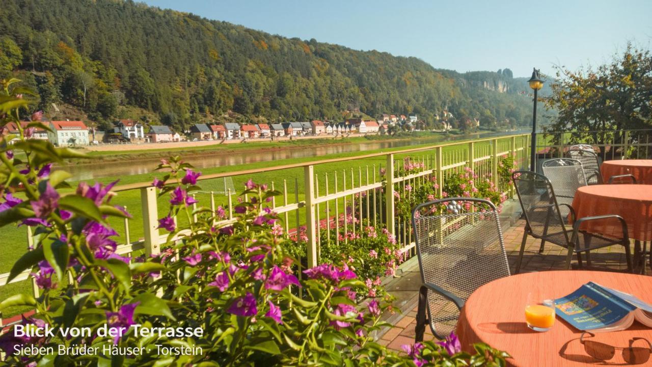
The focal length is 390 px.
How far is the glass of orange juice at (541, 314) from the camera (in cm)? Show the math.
Edge pixels: (538, 296), (538, 332)
Actual span ≈ 11.6 cm
Span in pixels = 332 − 296 = 36 px
Distance = focal length × actual span / span in pixels = 390 × 11.6 / 36 = 125.7 cm
